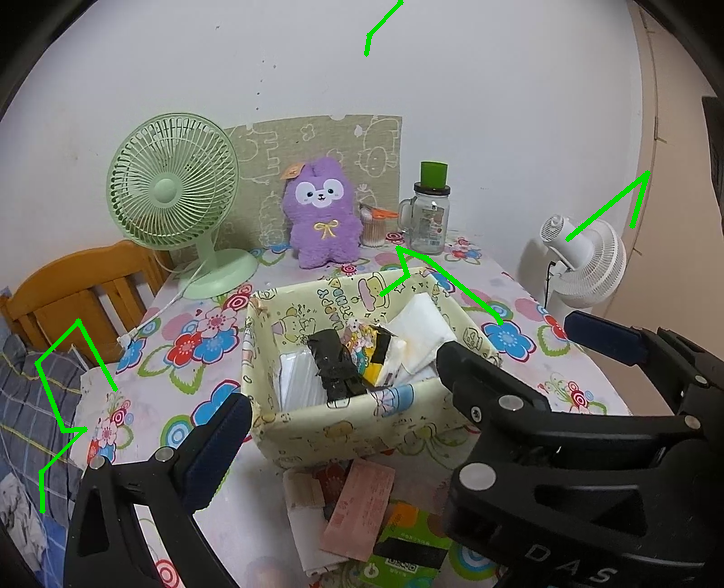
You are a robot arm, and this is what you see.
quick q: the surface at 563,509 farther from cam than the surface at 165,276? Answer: No
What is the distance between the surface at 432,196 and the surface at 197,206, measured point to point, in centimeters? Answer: 40.5
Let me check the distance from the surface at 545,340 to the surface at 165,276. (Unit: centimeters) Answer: 77.1
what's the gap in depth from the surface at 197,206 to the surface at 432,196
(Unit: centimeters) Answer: 15.8
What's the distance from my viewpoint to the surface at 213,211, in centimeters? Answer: 35.3
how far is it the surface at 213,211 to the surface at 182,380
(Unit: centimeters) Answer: 24.7
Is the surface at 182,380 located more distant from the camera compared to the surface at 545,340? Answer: No
